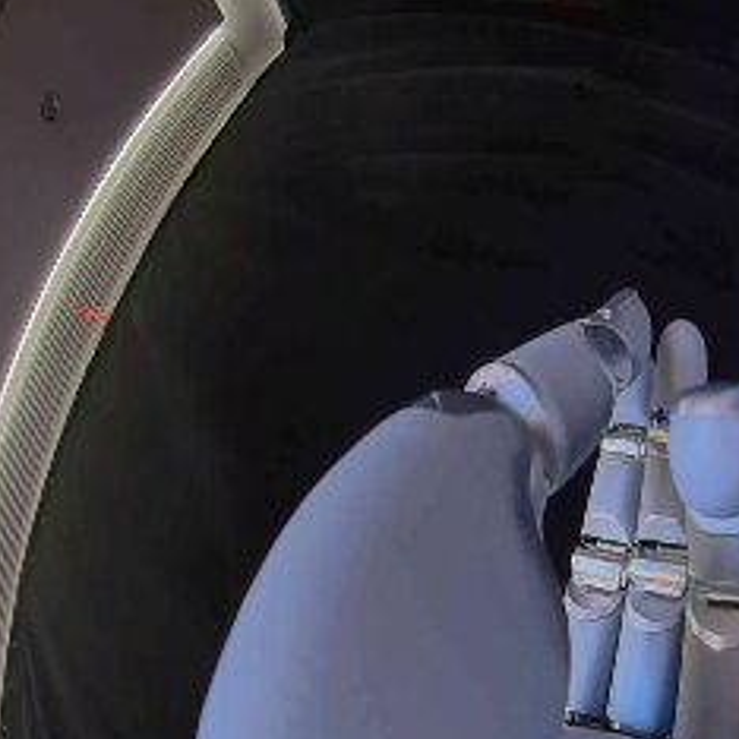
**Question:** depth of the spot at pixel (513, 228)
**Answer:** Roughly 0.718 meters.

**Question:** Which one is closer to the lens, the spot at pixel (734, 241) or the spot at pixel (348, 11), in this image?
**Answer:** The spot at pixel (734, 241).

**Question:** Where along the depth axis is the spot at pixel (273, 339), counting from the camera?
**Answer:** Roughly 0.888 meters.

**Question:** Is the spot at pixel (285, 48) further away from the camera than the spot at pixel (727, 99)? (Y/N)
**Answer:** Y.

**Question:** What is the true 3D distance from the spot at pixel (727, 99) to the spot at pixel (734, 241)?
**Answer:** Roughly 0.311 meters.

